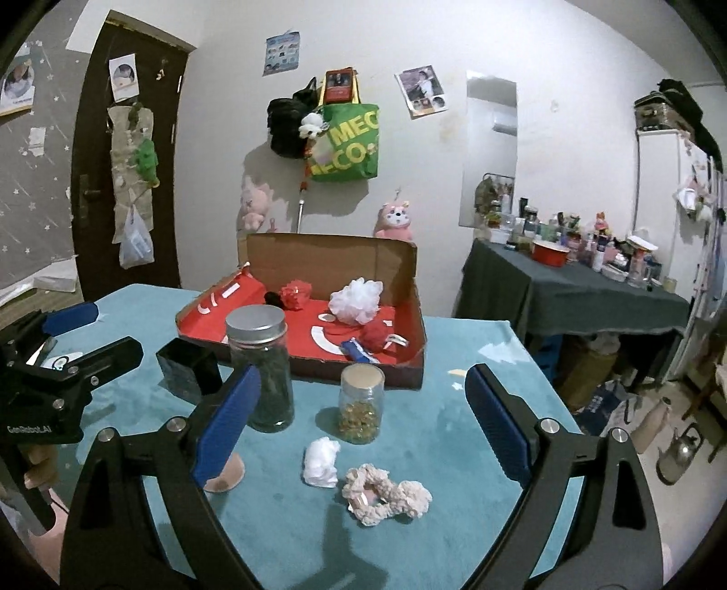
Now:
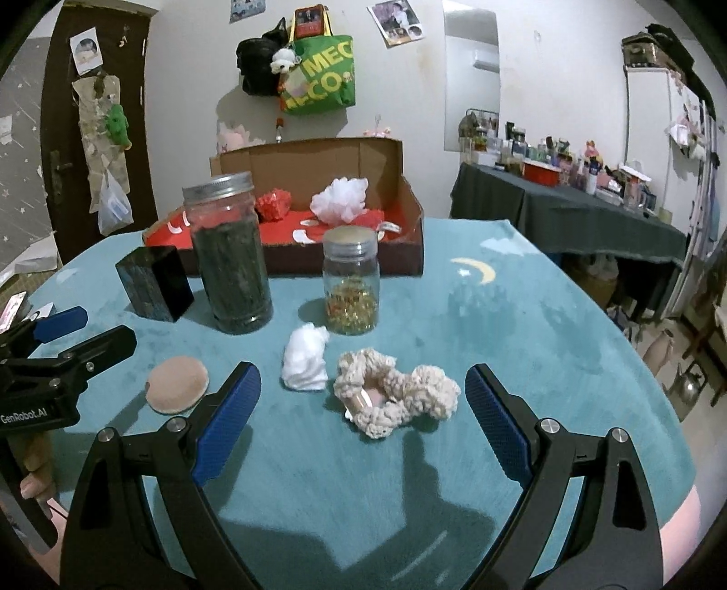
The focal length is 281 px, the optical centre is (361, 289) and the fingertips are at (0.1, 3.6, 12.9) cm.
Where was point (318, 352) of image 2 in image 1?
[331, 461]
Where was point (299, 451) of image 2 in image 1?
[314, 529]
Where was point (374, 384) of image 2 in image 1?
[371, 487]
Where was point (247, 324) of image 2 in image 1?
[274, 426]
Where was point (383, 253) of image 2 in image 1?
[389, 372]
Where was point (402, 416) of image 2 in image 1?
[387, 514]
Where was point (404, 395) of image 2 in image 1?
[390, 500]
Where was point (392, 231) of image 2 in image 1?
[399, 344]
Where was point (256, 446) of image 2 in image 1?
[284, 522]
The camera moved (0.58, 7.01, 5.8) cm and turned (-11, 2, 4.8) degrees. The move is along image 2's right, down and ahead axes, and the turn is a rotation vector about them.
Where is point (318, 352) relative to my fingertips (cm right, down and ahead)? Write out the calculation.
Match in image 1: (331, 461)
Lens distortion: too large to triangulate
Estimated depth ≈ 18.4 cm
Right of the camera = (x - centre x) · depth / focal length = (318 - 361) · 18.4 / 281 = -2.8 cm
Down from the camera = (y - centre y) · depth / focal length = (352 - 289) · 18.4 / 281 = 4.1 cm
Offset = (right, down, depth) - fingertips = (-2.8, 4.1, 18.4) - (0.1, 3.6, 12.9) = (-2.9, 0.5, 5.5) cm
Would closing now pinch that exact spot? no
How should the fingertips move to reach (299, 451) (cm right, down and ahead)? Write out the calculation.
Match in image 1: (314, 529)
Lens distortion: significant, but it mostly cancels in the depth
With the camera's turn undone = (314, 529) rotated by (11, -2, -4.8) degrees = (326, 452)
Disparity in x = 326 - 299 = 27 px
Pixels from centre = 326 - 361 = -35 px
Depth = (focal length · move right - pixels from centre · move ahead) / disparity = (281 · 0.58 - (-35) · 5.8) / 27 = (162.98 - (-203)) / 27 = 365.98 / 27 = 13.6 cm
Right of the camera ≈ -3.5 cm
Down from the camera ≈ 9.1 cm
Offset = (right, down, depth) - fingertips = (-3.5, 9.1, 13.6) - (0.1, 3.6, 12.9) = (-3.6, 5.5, 0.7) cm
Would closing now pinch that exact spot? no
